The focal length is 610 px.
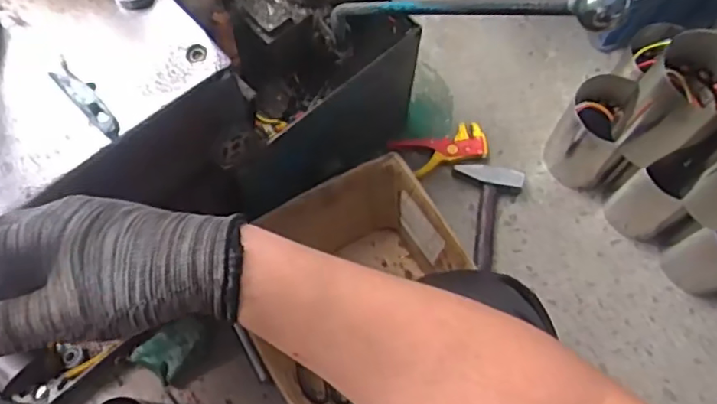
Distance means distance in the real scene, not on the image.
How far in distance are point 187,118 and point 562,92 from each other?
0.76 metres

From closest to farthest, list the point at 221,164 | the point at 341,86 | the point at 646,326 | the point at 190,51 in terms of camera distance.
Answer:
1. the point at 190,51
2. the point at 221,164
3. the point at 341,86
4. the point at 646,326

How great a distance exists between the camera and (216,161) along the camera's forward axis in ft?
2.20

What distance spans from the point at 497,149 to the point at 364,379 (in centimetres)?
81.3

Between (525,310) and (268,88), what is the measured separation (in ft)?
1.44

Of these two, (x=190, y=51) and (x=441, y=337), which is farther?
(x=190, y=51)

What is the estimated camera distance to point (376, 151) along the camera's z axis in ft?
3.35

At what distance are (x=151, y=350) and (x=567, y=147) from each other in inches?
29.46

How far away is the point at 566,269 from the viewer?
1001 millimetres

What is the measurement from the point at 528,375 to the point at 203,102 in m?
0.41

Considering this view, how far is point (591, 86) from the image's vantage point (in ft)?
3.32

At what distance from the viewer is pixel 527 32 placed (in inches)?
47.10

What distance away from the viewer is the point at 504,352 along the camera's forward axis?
345mm

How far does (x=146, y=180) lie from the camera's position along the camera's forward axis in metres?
0.59

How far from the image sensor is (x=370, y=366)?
349 mm

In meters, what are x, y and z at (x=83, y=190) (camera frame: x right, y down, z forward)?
(-0.245, -0.011, 0.548)

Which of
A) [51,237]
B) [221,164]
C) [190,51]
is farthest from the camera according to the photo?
[221,164]

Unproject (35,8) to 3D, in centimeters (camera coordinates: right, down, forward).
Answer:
(-32.2, -19.4, 61.7)

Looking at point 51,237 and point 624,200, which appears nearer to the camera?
point 51,237

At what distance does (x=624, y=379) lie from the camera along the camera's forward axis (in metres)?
0.92

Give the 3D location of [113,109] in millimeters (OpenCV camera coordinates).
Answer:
(-227, -86, 570)

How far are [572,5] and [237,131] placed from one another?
414mm

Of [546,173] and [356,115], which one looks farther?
[546,173]
